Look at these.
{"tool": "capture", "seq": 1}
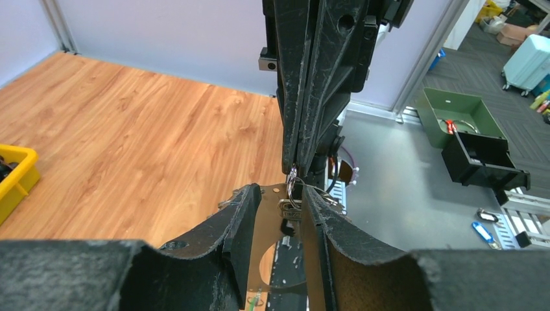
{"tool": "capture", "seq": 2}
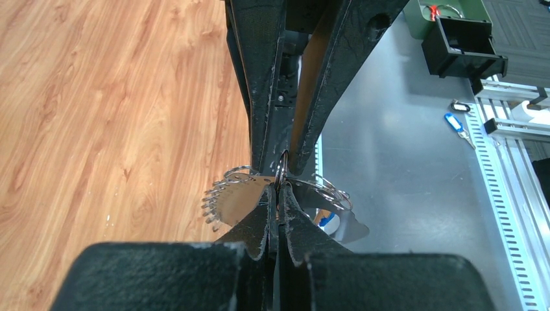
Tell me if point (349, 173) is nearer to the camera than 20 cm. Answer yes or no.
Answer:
No.
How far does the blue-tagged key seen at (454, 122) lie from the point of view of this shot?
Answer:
60.4 cm.
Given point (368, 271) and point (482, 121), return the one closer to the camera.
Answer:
Point (368, 271).
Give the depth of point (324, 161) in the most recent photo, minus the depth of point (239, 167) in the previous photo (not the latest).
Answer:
-8.8 cm.
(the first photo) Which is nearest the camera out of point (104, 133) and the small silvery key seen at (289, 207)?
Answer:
The small silvery key seen at (289, 207).
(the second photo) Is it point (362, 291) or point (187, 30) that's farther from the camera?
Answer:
Point (187, 30).
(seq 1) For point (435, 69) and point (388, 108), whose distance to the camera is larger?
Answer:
Point (435, 69).
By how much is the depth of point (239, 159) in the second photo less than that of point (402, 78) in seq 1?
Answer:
27.6 cm.
